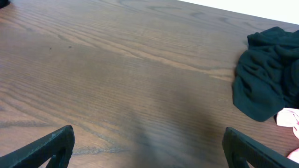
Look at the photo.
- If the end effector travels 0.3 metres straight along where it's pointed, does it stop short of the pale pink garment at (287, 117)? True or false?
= False
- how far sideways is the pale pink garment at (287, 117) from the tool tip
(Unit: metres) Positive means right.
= +0.221
